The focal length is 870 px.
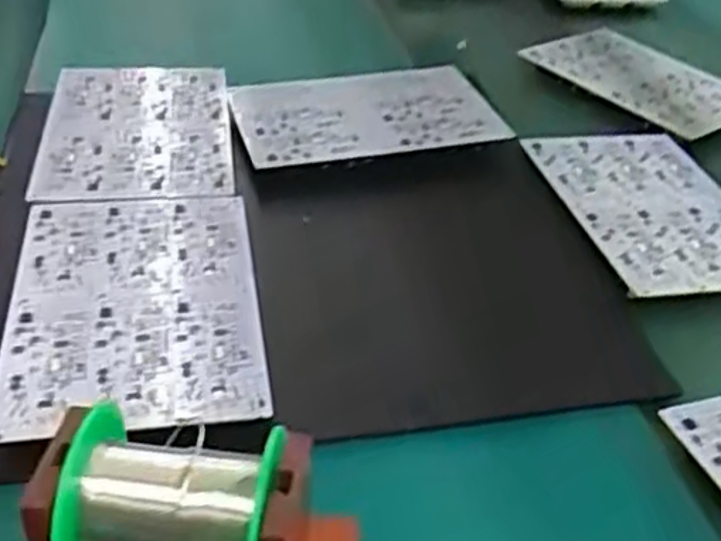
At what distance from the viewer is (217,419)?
1.451ft

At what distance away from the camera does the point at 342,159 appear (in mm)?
650

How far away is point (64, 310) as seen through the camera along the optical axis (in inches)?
19.49

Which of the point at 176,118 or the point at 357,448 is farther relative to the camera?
the point at 176,118

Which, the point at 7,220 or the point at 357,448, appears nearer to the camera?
the point at 357,448

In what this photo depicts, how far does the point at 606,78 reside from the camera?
2.617 feet

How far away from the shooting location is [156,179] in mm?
609

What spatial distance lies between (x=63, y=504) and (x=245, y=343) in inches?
6.85

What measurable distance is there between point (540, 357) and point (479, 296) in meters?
0.09

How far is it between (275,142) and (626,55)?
39.2 centimetres

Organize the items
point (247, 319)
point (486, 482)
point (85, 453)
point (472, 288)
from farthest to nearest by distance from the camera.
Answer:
point (472, 288), point (247, 319), point (486, 482), point (85, 453)

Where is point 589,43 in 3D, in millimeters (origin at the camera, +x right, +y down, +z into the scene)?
(227, -224, 854)

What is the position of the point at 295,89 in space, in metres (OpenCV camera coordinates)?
(-0.053, -0.148, 0.717)

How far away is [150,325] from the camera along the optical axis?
488mm

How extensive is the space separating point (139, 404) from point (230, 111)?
299mm

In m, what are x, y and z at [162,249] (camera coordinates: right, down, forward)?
(-0.122, -0.013, 0.545)

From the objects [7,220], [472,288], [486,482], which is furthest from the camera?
[7,220]

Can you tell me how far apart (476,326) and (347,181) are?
14.5 centimetres

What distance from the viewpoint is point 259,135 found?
66.9cm

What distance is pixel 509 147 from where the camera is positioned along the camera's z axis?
683mm

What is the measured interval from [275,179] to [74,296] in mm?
186

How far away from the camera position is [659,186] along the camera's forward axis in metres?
0.66

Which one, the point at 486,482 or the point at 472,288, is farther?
the point at 472,288
